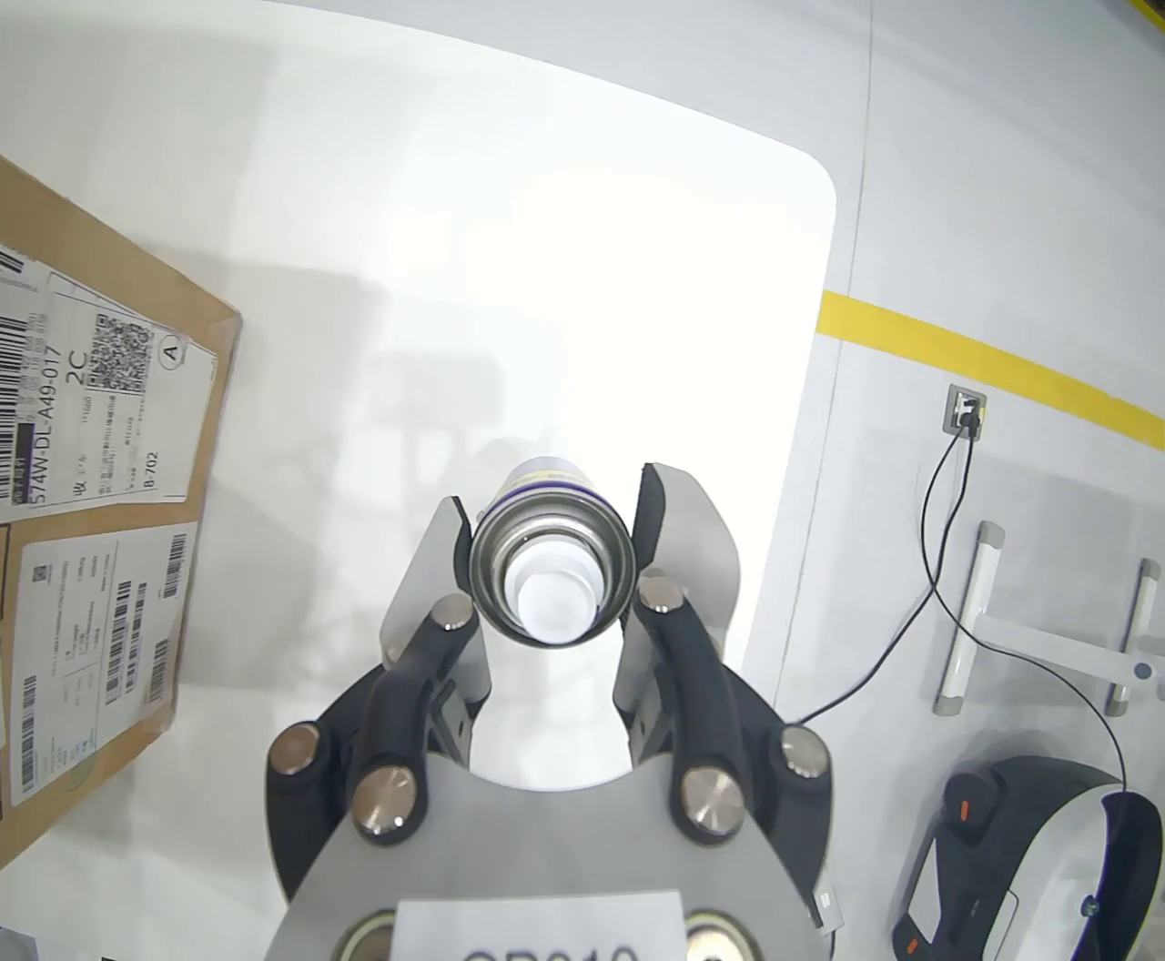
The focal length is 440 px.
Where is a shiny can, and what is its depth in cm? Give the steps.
Location: (546, 532)
Edges: (491, 503), (612, 624)
Apparent size = √((612 − 491)² + (624 − 503)²) = 171 px
Real size ≈ 3.9 cm
Distance = focal length × real size / apparent size = 440 × 3.9 / 171 = 10.0 cm
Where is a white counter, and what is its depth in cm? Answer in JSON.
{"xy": [546, 273], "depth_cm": 24.6}
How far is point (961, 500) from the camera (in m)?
1.016
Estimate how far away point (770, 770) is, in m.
0.067
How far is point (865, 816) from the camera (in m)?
1.010
